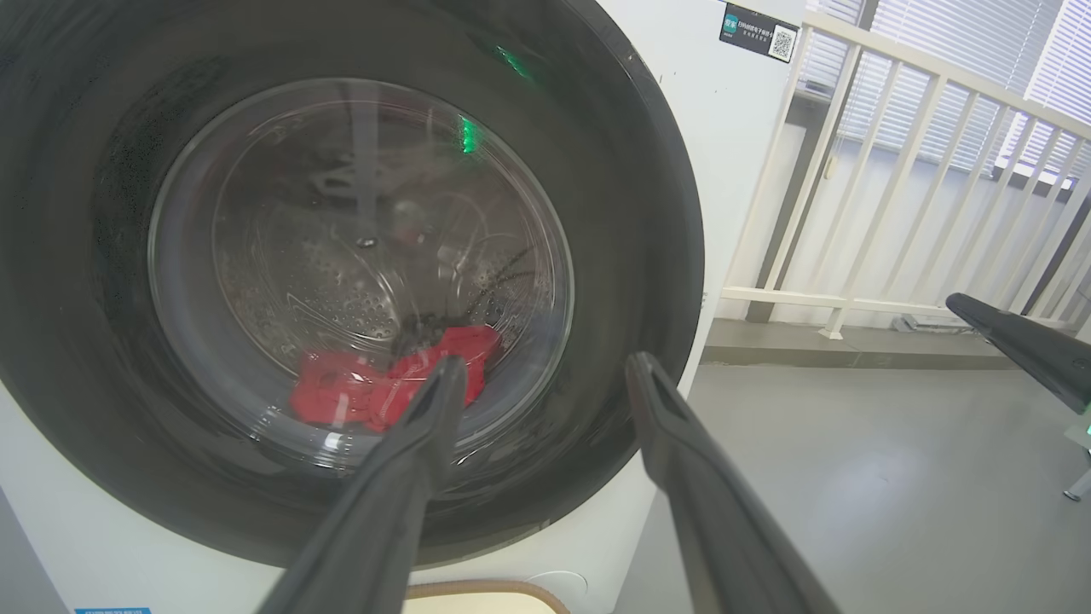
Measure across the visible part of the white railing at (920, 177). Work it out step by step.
Real span ≈ 88.4 cm
Endpoints: (871, 312), (960, 69)
Apparent span = sqrt((960 - 871)^2 + (312 - 69)^2) = 259 px
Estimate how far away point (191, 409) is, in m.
0.302
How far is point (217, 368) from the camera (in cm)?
31.8
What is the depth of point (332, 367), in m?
0.410
